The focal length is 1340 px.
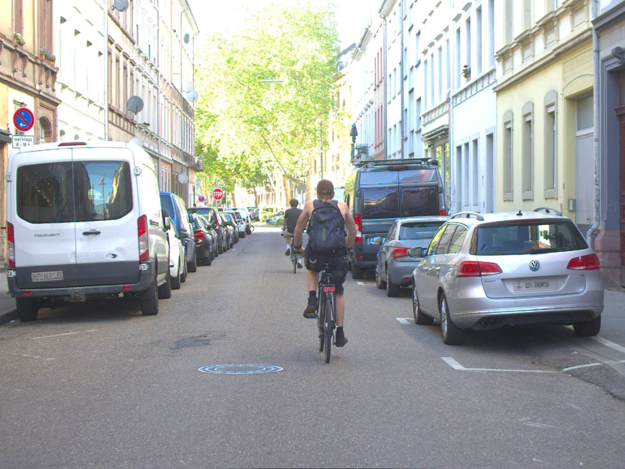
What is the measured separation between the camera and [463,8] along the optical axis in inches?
1694

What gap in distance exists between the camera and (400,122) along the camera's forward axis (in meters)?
68.4

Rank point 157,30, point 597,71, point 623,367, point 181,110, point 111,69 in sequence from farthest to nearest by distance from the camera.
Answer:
point 181,110, point 157,30, point 111,69, point 597,71, point 623,367

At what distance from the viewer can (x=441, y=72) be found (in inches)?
1941

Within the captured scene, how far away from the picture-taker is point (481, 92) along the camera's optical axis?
131 feet

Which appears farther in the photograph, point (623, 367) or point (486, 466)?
point (623, 367)

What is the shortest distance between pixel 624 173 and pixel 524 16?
1147 centimetres

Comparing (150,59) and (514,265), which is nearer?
(514,265)

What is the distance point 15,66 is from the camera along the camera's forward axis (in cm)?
3059

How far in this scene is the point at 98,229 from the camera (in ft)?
60.7

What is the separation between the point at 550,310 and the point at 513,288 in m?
0.46

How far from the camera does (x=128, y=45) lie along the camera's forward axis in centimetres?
5155

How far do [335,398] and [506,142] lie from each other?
24711mm

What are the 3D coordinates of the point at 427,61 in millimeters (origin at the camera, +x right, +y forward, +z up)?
(4711, 54969, 7058)

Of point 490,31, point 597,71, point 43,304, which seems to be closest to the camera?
point 43,304

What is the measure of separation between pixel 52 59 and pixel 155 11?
1097 inches

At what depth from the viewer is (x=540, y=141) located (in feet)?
101

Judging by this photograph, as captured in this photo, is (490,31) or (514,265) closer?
(514,265)

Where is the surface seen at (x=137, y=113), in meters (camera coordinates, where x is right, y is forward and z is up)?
(-7.08, 54.25, 4.86)

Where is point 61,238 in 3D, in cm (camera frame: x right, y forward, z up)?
(-346, 1849, -5)

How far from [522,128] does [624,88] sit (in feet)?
34.5

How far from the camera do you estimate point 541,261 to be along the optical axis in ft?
47.2

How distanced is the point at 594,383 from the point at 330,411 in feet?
11.1
